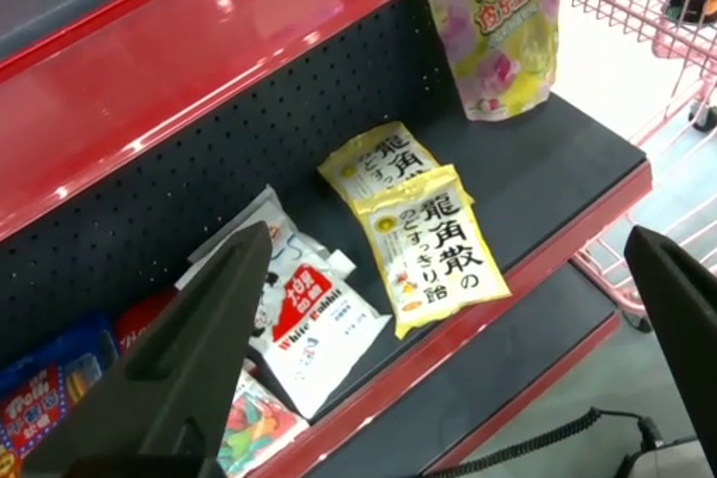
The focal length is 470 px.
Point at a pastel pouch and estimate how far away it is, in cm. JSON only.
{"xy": [495, 51], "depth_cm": 57.1}
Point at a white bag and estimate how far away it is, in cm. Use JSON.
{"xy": [298, 317], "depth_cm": 50.9}
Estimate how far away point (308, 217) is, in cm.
61.3
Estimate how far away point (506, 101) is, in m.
0.61
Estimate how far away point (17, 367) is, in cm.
54.4
